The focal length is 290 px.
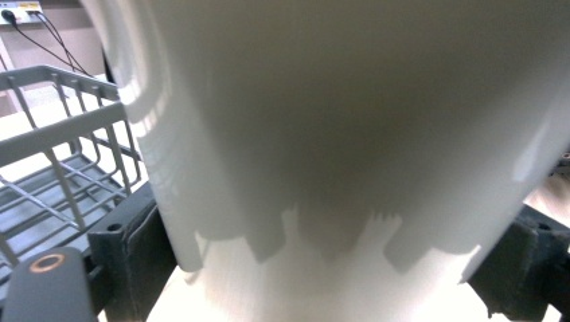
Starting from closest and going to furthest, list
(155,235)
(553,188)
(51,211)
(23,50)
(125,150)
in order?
(155,235)
(51,211)
(125,150)
(553,188)
(23,50)

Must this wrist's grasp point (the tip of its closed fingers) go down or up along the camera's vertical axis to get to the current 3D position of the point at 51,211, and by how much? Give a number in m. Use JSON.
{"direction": "down", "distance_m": 0.019}

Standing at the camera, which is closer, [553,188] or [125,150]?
[125,150]

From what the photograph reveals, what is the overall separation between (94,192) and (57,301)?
6.38 inches

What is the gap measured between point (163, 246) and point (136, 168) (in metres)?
0.117

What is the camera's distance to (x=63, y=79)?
173 millimetres

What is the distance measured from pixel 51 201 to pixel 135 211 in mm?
154

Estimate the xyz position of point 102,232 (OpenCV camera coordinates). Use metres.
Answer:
(-0.038, 0.015, 0.060)

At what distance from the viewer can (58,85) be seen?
0.577 feet

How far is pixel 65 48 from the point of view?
4.727ft

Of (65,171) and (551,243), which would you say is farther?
(65,171)

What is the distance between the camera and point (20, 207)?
0.568ft

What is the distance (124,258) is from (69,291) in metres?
0.011

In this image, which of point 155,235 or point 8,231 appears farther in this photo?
point 8,231

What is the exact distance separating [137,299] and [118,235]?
1.8cm

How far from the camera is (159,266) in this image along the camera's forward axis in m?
0.074

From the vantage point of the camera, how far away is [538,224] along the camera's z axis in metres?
0.061

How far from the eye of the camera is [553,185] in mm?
288

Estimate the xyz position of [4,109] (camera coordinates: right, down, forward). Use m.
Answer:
(-1.250, -0.232, 1.292)

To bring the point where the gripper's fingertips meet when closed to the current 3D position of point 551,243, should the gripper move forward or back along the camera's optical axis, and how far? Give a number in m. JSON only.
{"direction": "back", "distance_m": 0.054}

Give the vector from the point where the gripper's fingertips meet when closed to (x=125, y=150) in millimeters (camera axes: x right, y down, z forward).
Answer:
(-107, -14, 64)

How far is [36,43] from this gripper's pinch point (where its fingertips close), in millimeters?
1791

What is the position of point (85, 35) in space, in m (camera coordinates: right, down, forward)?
(-1.033, -0.652, 1.496)

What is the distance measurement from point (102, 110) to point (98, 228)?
0.084 m

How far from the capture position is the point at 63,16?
1.398 metres

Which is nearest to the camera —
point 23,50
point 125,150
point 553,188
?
point 125,150

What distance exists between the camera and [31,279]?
5.5cm
